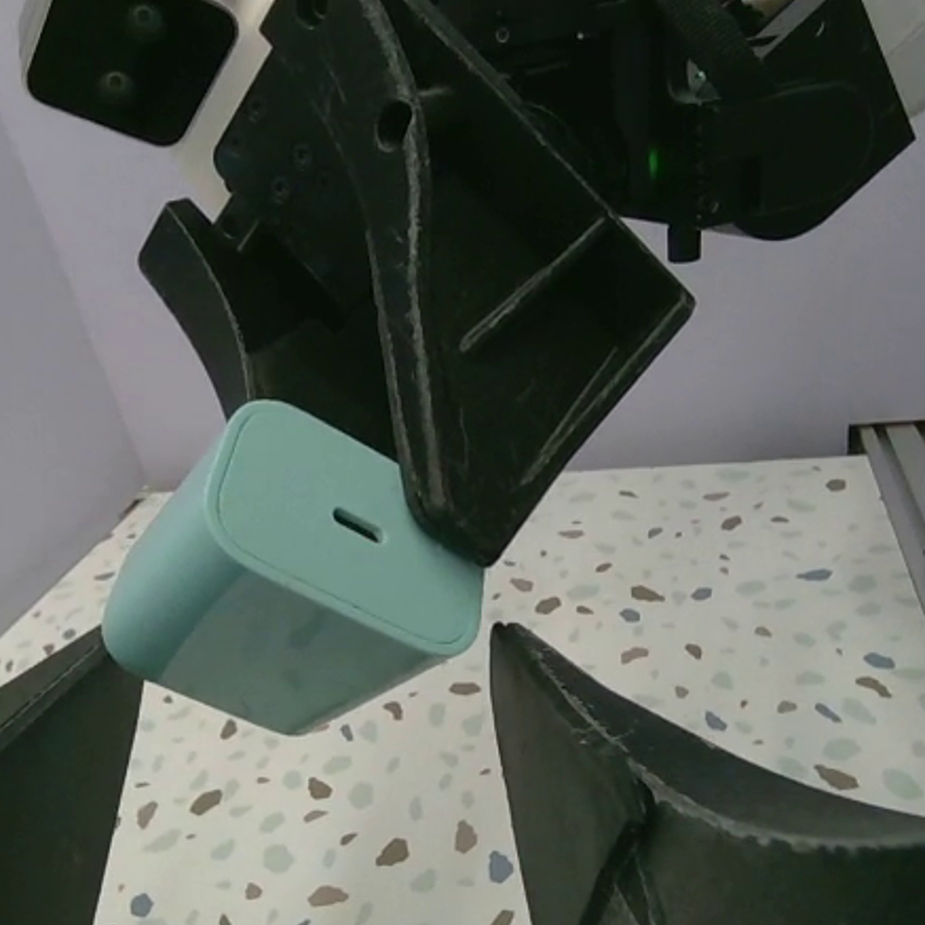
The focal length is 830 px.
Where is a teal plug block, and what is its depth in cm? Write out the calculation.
Position in the image: (284, 592)
Edges: (164, 510), (432, 663)
Span in the image = √((432 − 164)² + (663 − 510)²) = 309 px
Real span ≈ 4.2 cm
Depth = focal length × real span ÷ span in the image = 830 × 4.2 ÷ 309 = 11.3 cm
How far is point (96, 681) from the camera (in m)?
0.120
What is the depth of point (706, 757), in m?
0.086
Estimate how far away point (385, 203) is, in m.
0.140
